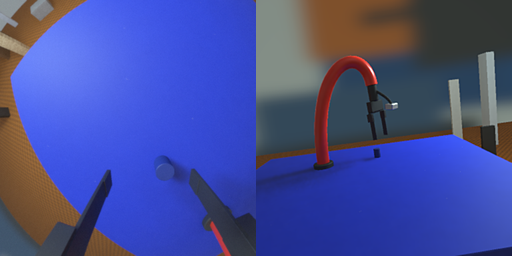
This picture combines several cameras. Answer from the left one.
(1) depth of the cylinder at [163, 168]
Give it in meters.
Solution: Close to 0.178 meters.
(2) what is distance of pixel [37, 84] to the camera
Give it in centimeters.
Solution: 24.7 centimeters.
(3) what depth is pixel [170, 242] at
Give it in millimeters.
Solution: Estimated at 242 millimeters.
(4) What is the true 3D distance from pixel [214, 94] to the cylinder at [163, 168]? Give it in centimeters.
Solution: Close to 17.2 centimeters.
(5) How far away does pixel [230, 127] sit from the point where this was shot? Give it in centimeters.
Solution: I'd say 19.3 centimeters.
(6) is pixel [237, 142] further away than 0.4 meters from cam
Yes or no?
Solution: no
